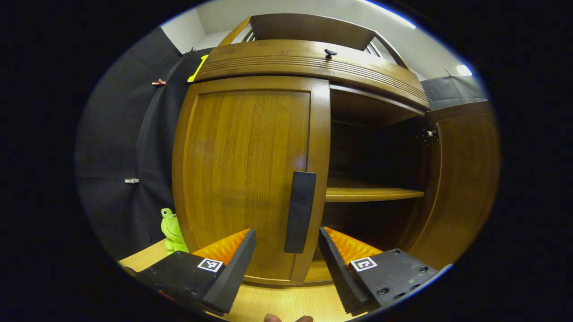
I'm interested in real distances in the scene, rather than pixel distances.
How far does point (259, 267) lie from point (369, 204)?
0.47 m

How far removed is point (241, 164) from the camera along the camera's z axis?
0.724 feet

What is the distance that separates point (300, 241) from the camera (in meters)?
0.19

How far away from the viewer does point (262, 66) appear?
213 mm

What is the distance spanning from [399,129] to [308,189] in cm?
37.2

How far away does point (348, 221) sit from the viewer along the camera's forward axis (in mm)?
609

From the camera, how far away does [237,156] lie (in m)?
0.22

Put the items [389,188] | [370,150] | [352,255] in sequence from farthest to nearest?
[370,150], [389,188], [352,255]

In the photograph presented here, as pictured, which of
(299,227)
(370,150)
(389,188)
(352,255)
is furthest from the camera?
(370,150)

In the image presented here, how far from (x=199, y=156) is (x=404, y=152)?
0.49m

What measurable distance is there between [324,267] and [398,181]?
14.24 inches

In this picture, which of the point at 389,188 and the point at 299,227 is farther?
the point at 389,188

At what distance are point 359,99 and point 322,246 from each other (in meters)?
0.32

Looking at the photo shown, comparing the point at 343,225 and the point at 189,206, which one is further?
the point at 343,225

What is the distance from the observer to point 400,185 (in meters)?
0.30

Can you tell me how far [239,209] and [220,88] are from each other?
25.1 centimetres

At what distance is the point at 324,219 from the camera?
24.07 inches

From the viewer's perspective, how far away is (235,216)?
0.23m

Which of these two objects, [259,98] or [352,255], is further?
[259,98]

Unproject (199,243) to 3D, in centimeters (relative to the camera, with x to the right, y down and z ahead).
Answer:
(-19.2, 20.6, 23.0)

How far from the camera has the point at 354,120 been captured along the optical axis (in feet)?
1.58

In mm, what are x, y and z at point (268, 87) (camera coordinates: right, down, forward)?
(-29, -146, 211)

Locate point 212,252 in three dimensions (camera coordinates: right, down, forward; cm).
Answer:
(-5.9, 8.2, 8.4)
